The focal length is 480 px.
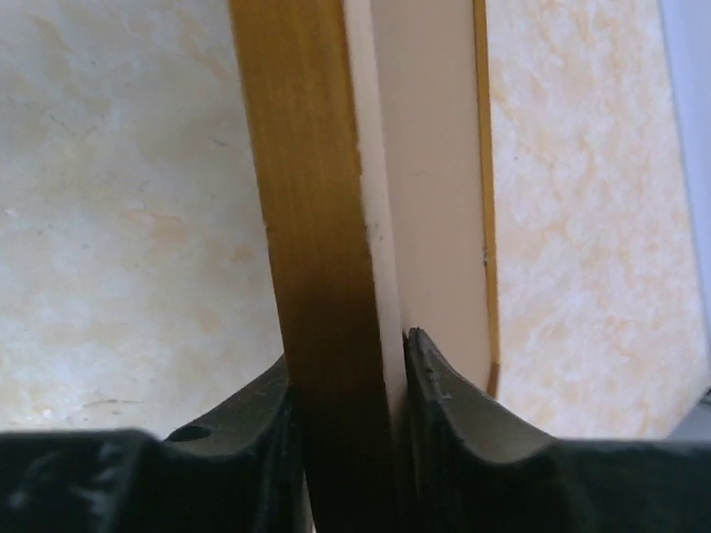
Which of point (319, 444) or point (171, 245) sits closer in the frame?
point (319, 444)

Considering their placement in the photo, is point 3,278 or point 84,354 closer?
point 3,278

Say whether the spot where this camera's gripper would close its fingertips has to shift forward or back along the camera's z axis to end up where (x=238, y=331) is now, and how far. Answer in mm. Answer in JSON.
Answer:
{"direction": "forward", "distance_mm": 179}

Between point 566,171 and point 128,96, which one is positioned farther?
point 566,171

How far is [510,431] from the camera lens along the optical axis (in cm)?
7.2

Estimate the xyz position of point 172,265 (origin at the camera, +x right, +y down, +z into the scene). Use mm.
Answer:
(-112, 0, 302)

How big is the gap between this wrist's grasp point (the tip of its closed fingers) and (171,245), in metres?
0.193

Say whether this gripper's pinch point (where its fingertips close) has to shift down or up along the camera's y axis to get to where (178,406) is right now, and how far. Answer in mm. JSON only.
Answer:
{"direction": "down", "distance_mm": 70}

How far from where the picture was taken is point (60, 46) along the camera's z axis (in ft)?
0.848

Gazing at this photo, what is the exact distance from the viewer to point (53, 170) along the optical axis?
266 millimetres

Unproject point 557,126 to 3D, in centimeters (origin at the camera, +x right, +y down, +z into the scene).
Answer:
(18.8, -13.1, 43.7)

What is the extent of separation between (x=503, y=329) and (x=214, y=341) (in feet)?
0.866

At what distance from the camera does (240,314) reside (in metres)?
0.326

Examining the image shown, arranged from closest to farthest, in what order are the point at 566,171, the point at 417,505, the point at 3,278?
the point at 417,505
the point at 3,278
the point at 566,171

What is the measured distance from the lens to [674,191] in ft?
1.783

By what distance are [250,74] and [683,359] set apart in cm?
72.1

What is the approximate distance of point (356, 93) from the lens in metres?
0.078

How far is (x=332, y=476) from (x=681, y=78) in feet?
1.991

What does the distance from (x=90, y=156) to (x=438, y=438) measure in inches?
10.61

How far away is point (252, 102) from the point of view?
3.27 inches

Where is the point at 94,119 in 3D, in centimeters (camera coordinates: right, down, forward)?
(-14.3, -8.1, 27.1)

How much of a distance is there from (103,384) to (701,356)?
2.376 ft

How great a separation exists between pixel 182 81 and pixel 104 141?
5.6 centimetres

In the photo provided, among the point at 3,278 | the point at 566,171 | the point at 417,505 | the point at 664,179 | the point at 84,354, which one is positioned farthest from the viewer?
the point at 664,179

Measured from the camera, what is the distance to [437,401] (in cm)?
8.7

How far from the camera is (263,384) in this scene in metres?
0.097

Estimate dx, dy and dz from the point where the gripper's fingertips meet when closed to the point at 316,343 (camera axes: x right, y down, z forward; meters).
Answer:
(-0.011, -0.007, -0.056)
